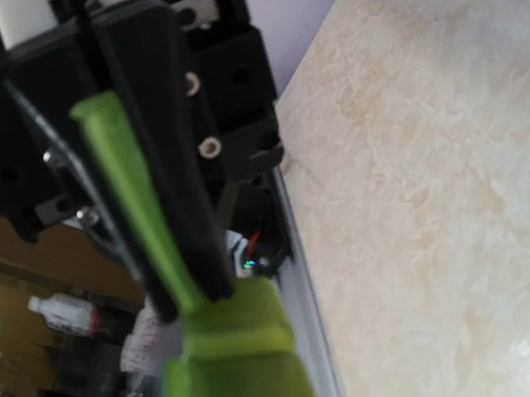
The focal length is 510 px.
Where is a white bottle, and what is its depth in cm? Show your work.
Location: (69, 313)
Edge pixels: (28, 303), (95, 322)
Span in the image = √((95 − 28)² + (322 − 303)²) = 70 px
Actual span ≈ 14.1 cm
Depth = focal length × actual span / span in the image = 510 × 14.1 / 70 = 102.7 cm
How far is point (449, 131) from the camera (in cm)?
36.6
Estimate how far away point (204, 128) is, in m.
0.149
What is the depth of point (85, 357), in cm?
449.9
